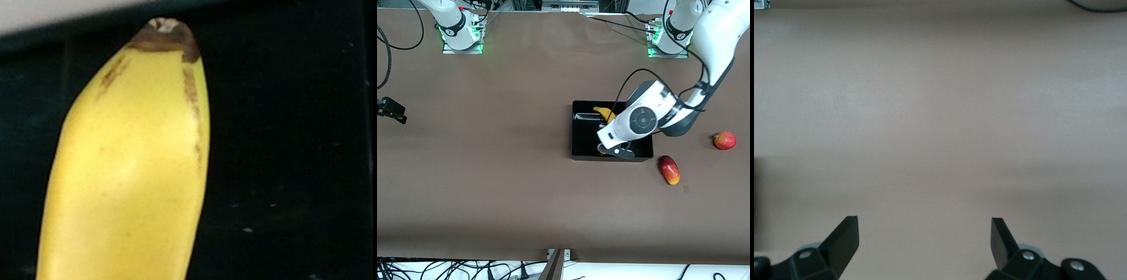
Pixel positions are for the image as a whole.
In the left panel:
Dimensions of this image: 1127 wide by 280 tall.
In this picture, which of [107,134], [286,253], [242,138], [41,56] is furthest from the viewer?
[286,253]

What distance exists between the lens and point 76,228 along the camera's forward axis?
0.357 feet

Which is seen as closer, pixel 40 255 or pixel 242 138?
pixel 40 255

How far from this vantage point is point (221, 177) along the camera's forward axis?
0.268 metres

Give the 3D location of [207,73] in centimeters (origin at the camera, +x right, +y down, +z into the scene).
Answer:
(0.9, -3.0, 25.0)

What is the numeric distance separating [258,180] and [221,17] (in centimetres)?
8.1

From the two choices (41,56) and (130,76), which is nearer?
(130,76)

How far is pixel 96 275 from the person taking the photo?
0.366 ft

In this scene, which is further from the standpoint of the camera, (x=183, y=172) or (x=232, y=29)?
(x=232, y=29)

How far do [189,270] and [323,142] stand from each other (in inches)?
3.65

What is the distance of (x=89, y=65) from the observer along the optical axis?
0.777 ft

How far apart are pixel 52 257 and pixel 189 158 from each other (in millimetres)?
36

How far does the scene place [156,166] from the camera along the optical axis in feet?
0.353

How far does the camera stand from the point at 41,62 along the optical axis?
9.15 inches

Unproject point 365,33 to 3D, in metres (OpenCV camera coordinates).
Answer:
(0.081, -0.049, 0.260)

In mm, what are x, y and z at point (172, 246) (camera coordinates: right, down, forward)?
(-3, 22, 112)

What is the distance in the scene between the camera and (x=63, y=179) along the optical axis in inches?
4.32

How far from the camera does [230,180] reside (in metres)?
0.269

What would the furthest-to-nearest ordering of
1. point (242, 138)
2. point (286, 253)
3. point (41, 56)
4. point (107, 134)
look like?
point (286, 253)
point (242, 138)
point (41, 56)
point (107, 134)

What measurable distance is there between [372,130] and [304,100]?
0.039 meters

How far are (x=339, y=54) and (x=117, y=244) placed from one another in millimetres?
183

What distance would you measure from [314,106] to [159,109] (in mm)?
171

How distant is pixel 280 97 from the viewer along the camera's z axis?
261mm
